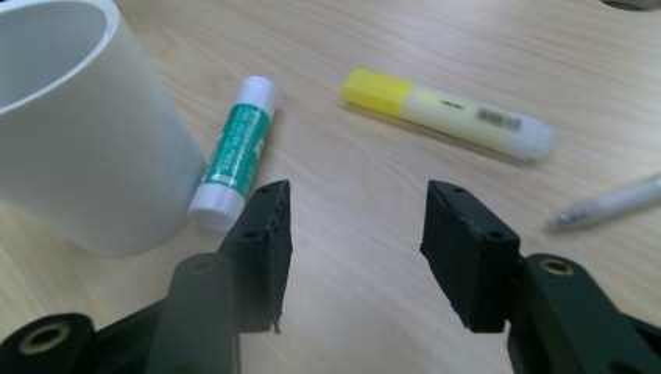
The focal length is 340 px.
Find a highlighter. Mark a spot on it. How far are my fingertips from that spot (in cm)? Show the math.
Where the fingertips would meet: at (356, 206), depth ≈ 11.2 cm
Highlighter: at (510, 133), depth ≈ 18.1 cm
Forward = object depth - fingertip depth = 18.1 - 11.2 = 6.9 cm
Right of the fingertips ≈ 8.8 cm
Down from the fingertips ≈ -3.5 cm
Distance = sqrt(forward^2 + right^2 + down^2) = sqrt(6.9^2 + 8.8^2 + (-3.5)^2) = 11.7 cm
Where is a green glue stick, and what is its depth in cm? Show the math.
Position in the image: (223, 189)
Edge pixels: (217, 145), (257, 163)
Size in pixels = sqrt((257 - 217)^2 + (163 - 145)^2) = 44 px
Physical size ≈ 2.3 cm
Depth = focal length * physical size / size in pixels = 340 * 2.3 / 44 = 17.8 cm
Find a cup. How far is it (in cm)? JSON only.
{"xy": [103, 164], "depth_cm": 13.1}
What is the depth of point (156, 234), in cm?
17.3
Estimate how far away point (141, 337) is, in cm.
6.3
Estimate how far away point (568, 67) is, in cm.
22.7
